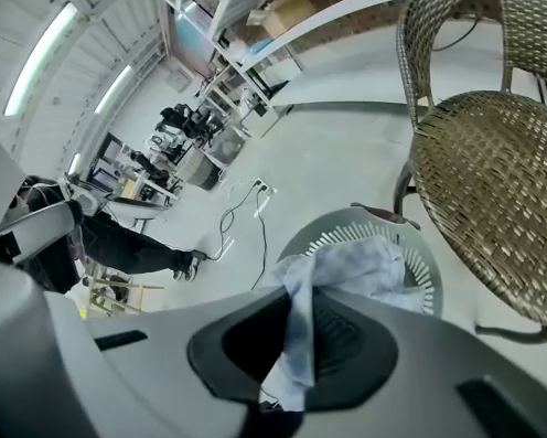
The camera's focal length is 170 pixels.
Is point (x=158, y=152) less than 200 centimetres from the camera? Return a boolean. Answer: False
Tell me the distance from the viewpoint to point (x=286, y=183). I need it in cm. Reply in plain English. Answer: 98.8 centimetres, roughly.
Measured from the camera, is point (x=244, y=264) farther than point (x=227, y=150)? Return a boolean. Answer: False
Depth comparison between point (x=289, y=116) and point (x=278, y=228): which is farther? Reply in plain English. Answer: point (x=289, y=116)
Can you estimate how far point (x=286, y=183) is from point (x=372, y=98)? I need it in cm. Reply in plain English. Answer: Around 66.9 centimetres.
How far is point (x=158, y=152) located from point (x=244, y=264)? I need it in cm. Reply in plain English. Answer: Best guess: 407.8 centimetres.
